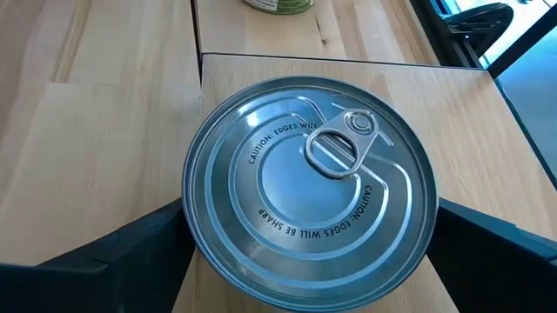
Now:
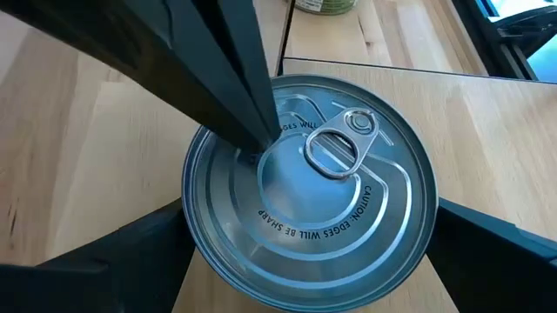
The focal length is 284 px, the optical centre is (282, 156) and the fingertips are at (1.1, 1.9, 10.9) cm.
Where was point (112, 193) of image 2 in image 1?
[56, 192]
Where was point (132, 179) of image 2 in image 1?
[78, 178]
